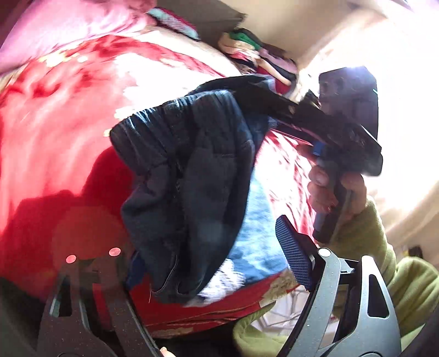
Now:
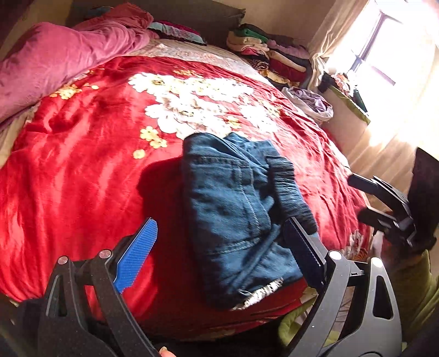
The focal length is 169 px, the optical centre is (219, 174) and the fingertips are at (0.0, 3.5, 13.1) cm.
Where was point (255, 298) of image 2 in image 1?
[216, 296]
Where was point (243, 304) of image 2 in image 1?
[203, 301]
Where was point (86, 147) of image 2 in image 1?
[61, 117]
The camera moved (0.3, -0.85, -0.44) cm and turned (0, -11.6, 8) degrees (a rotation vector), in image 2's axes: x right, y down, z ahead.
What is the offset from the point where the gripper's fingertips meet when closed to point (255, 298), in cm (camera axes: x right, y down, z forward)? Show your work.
Same point in image 1: (216, 296)
Lens distortion: too large to triangulate
Depth by eye ≈ 11.8 cm
Right of the camera ≈ 3.2 cm
Down from the camera ≈ 11.0 cm
From the fingertips = (right, down, depth) - fingertips = (3.2, 11.0, 11.8) - (0.0, 3.5, 13.1) = (3.2, 7.5, -1.3) cm
Would closing now pinch that exact spot? no
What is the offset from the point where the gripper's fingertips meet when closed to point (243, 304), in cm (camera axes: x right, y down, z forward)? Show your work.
Same point in image 1: (203, 301)
Lens distortion: too large to triangulate
Depth by eye ≈ 11.5 cm
Right of the camera ≈ 2.1 cm
Down from the camera ≈ 11.4 cm
From the fingertips = (right, down, depth) - fingertips = (2.1, 11.4, 11.5) - (0.0, 3.5, 13.1) = (2.1, 7.9, -1.6) cm
Would closing now pinch that exact spot? no
